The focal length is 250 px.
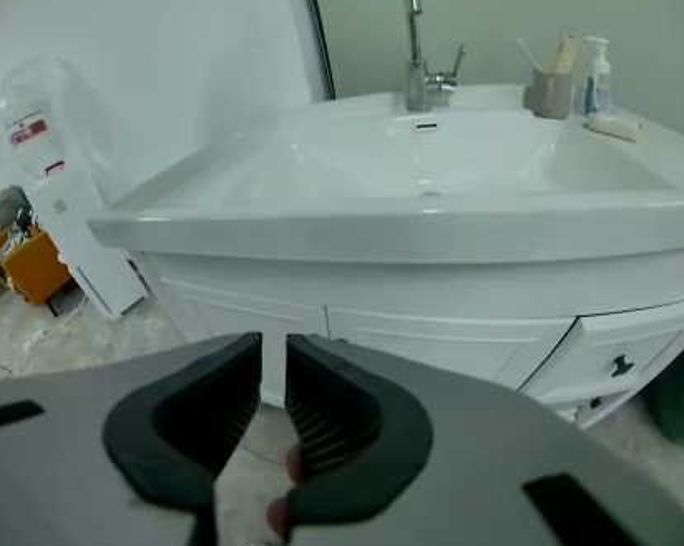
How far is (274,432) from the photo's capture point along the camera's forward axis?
76.4cm

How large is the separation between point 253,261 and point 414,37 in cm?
51.7

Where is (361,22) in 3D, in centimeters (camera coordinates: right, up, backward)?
(9.5, 65.5, -47.7)

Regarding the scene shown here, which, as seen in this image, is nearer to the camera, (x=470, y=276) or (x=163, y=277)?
(x=470, y=276)

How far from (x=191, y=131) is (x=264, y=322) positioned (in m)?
0.698

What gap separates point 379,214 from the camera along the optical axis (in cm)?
17.4

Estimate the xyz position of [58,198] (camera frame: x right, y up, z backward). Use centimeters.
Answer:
(-125.9, 26.9, -64.2)

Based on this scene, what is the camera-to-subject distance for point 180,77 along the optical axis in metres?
0.495

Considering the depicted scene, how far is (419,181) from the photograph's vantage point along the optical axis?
49.7cm

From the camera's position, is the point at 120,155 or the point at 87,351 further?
the point at 87,351

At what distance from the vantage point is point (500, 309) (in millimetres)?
250

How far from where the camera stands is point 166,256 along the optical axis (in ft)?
0.977

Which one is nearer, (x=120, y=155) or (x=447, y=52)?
(x=447, y=52)

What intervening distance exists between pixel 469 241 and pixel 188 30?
0.832 metres

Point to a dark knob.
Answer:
(621,365)

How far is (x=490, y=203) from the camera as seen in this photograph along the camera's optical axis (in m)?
0.166

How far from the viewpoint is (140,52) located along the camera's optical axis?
427 millimetres

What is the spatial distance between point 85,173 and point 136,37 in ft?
2.647
